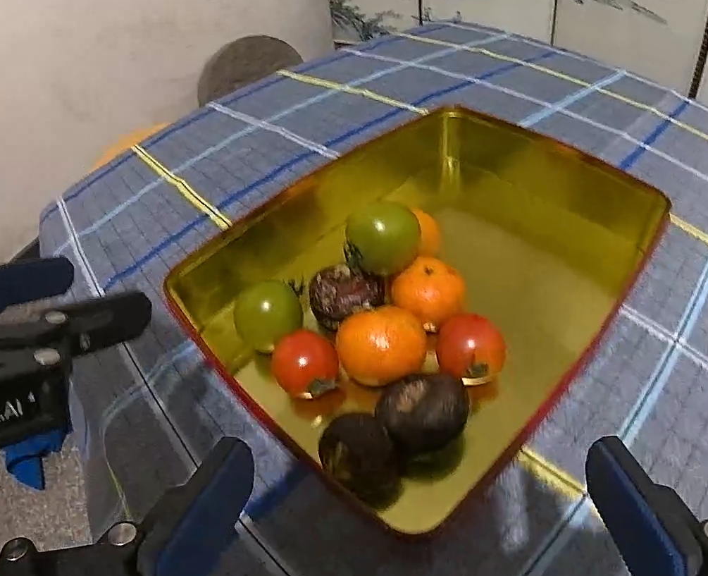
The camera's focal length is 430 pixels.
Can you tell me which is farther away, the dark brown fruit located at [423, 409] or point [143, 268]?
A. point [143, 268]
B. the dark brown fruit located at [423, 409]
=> A
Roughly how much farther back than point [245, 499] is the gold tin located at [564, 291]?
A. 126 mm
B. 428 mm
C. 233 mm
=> A
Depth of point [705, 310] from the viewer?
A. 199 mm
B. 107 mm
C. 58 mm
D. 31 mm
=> A
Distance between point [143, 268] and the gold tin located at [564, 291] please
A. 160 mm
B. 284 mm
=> B
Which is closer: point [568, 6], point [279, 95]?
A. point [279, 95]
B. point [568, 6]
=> A
